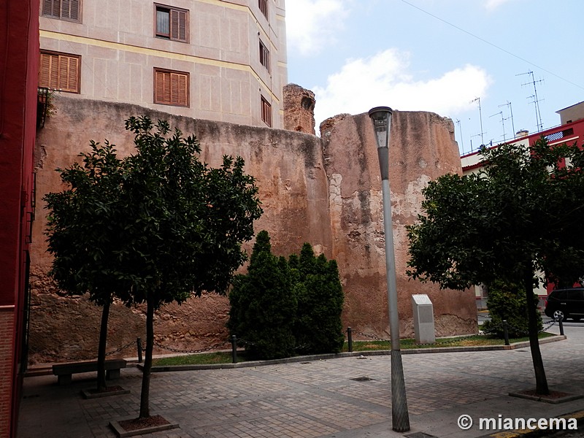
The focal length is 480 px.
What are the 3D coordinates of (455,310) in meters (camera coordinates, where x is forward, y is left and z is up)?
(17.38, -5.98, -3.34)

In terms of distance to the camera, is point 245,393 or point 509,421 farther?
point 245,393

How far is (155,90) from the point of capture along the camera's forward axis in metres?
20.6

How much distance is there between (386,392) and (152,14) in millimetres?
19107

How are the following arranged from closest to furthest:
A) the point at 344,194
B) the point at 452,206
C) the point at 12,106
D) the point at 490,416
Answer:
the point at 12,106, the point at 490,416, the point at 452,206, the point at 344,194

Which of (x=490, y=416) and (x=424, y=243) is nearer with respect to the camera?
(x=490, y=416)

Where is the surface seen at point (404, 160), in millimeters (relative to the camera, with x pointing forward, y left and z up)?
(17984, -4231, 2191)

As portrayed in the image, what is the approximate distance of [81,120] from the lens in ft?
46.2

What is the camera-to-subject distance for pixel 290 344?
12898 millimetres

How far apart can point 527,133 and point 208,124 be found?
2935 centimetres

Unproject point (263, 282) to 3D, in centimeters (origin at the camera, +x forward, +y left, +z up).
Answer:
(1305, 77, -173)

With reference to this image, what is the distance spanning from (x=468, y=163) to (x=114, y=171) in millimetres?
31968

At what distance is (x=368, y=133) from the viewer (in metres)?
18.3

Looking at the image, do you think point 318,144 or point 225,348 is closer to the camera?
point 225,348

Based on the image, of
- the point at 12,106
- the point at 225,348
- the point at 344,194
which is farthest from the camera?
the point at 344,194

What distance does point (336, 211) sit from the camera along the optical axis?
1825 centimetres

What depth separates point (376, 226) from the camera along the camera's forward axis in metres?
17.6

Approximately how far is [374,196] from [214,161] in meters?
6.05

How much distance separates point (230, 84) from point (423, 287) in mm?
12649

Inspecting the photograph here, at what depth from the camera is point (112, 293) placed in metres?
7.97

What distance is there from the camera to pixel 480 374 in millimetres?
10289

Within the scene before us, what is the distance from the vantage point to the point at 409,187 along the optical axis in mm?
17812

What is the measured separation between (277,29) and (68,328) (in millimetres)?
24311
